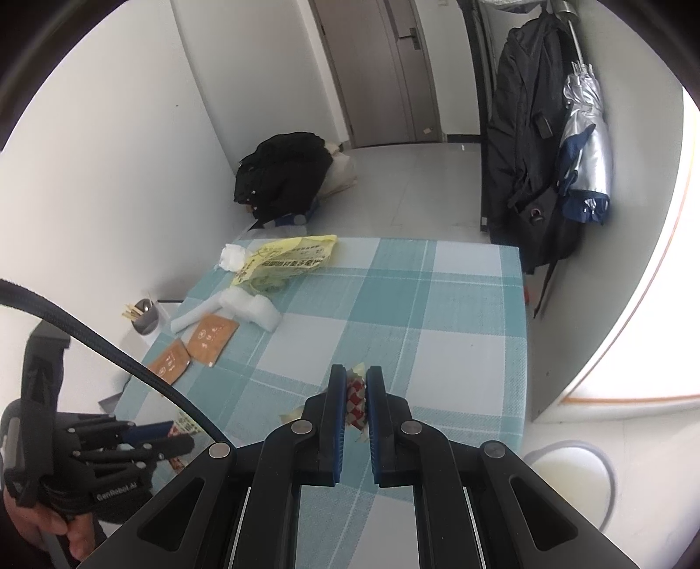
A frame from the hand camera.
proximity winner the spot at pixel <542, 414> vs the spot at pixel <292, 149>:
spot at pixel <542, 414>
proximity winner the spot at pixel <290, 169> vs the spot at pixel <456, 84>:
spot at pixel <290, 169>
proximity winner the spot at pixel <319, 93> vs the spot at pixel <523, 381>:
spot at pixel <523, 381>
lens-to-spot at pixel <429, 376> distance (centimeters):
20.0
